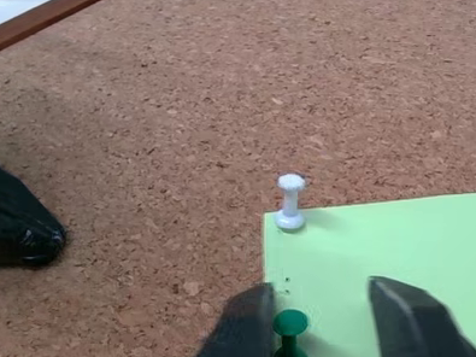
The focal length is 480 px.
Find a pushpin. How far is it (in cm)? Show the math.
Pixel: (289, 220)
Edges: (289, 229), (291, 174)
Span in pixels = sqrt((291 - 289)^2 + (229 - 174)^2) = 55 px
Physical span: about 1.4 cm
Distance = focal length * physical span / span in pixels = 480 * 1.4 / 55 = 12.2 cm
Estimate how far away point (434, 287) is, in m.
0.108
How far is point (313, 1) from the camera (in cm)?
20.4
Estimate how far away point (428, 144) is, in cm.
13.9
